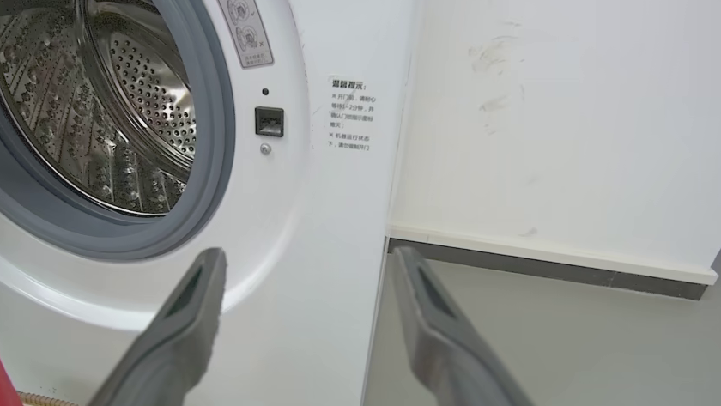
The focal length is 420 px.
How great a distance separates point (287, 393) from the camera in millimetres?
442

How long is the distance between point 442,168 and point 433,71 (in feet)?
0.643

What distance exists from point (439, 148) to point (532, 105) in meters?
0.182

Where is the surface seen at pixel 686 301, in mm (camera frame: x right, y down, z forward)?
(684, 210, 960)

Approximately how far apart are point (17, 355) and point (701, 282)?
123.3 cm

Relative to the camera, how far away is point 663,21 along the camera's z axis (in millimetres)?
756

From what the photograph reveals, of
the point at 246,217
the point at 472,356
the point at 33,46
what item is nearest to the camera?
the point at 472,356

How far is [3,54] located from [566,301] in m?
1.039

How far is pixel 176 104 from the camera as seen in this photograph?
2.422ft

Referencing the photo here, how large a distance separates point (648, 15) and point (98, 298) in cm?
91.8

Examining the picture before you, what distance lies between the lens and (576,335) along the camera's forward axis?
33.06 inches

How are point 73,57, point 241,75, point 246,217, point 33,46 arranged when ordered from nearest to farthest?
point 241,75, point 246,217, point 33,46, point 73,57

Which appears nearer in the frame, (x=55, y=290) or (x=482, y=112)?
(x=55, y=290)

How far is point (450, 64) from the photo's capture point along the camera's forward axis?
838 millimetres

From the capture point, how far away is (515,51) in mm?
810

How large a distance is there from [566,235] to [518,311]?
0.194 m

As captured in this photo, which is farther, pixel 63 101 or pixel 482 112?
pixel 482 112

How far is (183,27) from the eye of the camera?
301mm

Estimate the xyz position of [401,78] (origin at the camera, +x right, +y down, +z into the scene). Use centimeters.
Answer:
(2.4, -7.9, 28.3)

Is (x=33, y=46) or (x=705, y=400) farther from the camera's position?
(x=705, y=400)

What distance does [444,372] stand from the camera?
82mm

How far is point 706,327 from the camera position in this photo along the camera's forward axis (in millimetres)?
891

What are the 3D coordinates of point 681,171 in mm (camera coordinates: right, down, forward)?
(584, -56, 854)
